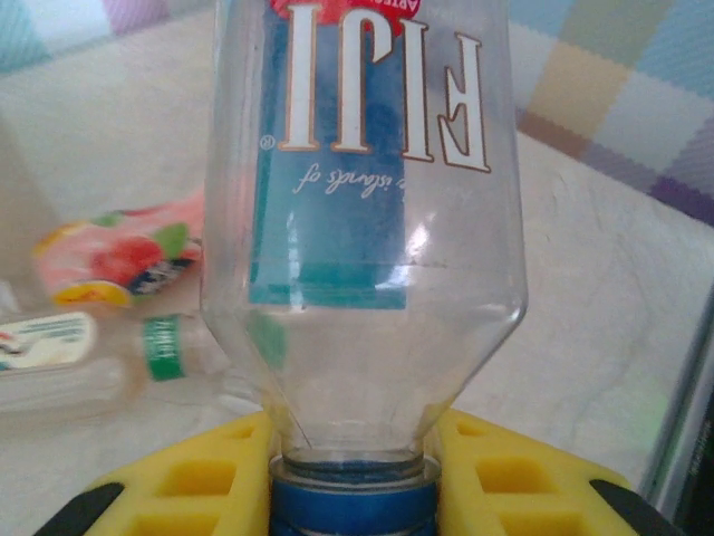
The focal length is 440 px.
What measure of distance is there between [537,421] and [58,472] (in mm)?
296

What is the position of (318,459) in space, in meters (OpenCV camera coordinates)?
(-0.005, 0.030, 0.069)

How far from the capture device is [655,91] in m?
0.455

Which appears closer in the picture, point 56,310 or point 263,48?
point 263,48

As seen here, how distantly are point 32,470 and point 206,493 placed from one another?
0.853 ft

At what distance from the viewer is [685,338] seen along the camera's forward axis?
1.120 feet

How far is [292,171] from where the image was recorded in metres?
0.067

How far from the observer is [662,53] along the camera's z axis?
434 mm

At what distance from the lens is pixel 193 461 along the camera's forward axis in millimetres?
67

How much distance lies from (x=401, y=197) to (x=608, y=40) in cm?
52.4

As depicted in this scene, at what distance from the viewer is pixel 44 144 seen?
16.64 inches

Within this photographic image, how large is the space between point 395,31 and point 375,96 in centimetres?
1.2

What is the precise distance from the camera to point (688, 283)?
1.240 ft

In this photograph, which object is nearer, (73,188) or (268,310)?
(268,310)

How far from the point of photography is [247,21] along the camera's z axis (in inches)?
2.90

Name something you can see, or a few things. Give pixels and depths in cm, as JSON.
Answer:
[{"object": "blue label", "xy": [335, 212], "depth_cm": 6.5}, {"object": "blue cap", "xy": [351, 508], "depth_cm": 5.8}]

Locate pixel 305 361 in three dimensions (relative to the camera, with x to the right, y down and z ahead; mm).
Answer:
(-7, 14, 67)

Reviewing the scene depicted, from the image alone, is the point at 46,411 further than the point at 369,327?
Yes
